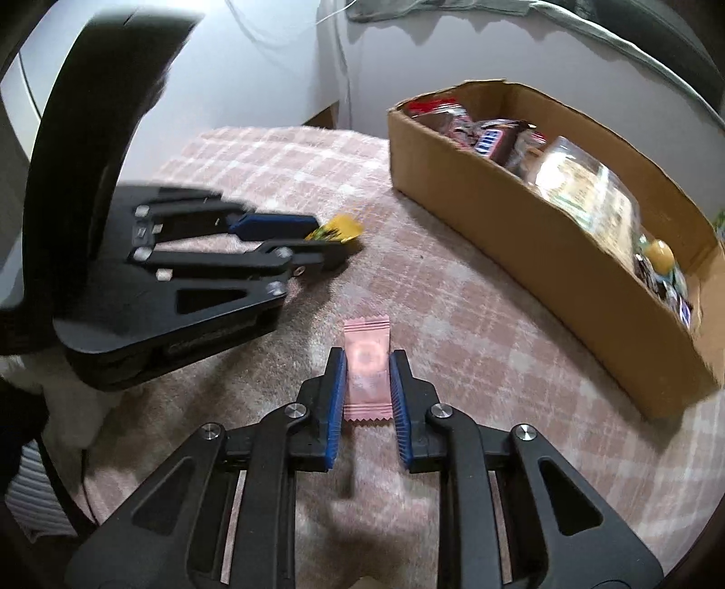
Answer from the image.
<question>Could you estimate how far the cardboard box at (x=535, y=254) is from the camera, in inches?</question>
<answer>4.6 inches</answer>
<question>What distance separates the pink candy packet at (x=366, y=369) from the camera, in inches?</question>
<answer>4.7 inches</answer>
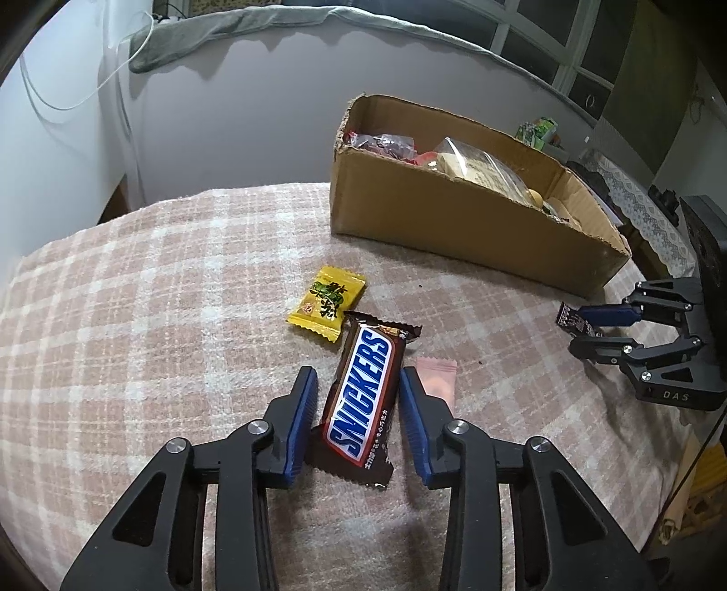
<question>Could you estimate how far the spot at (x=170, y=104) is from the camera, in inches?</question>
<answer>14.2 inches</answer>
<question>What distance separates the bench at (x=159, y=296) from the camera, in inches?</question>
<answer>5.3 inches</answer>
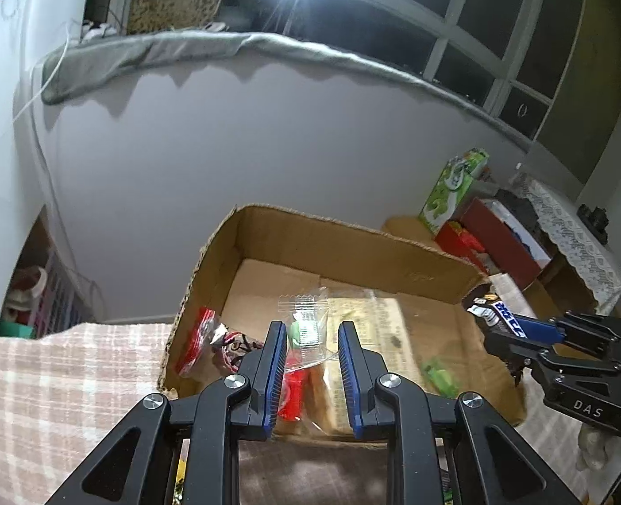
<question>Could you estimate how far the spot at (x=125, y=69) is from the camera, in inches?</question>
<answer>12.0 inches</answer>
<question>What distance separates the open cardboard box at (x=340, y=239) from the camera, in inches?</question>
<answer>9.5 inches</answer>
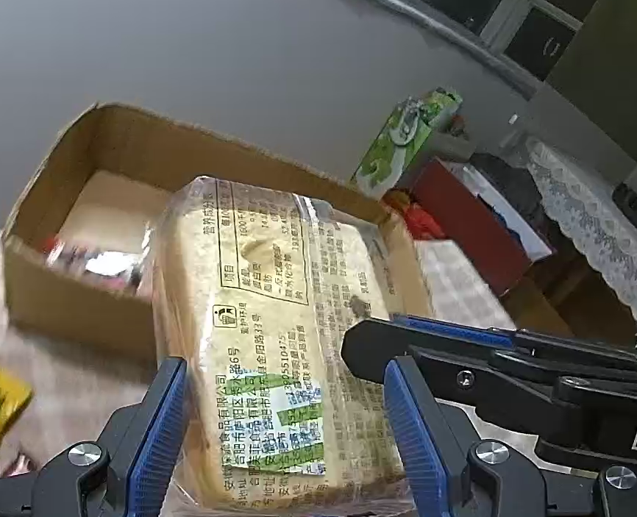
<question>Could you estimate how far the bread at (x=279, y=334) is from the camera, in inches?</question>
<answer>5.3 inches</answer>
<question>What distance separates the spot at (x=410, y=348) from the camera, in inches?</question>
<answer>5.0 inches</answer>
